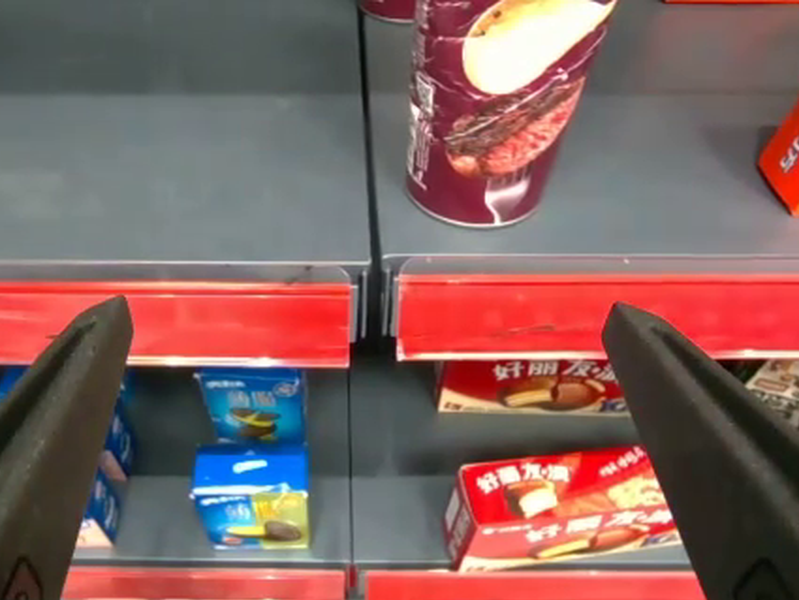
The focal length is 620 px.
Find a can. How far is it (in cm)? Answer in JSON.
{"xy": [504, 49], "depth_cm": 22.9}
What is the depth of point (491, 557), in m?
0.500
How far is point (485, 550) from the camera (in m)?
0.489
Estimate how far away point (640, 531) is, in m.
0.500
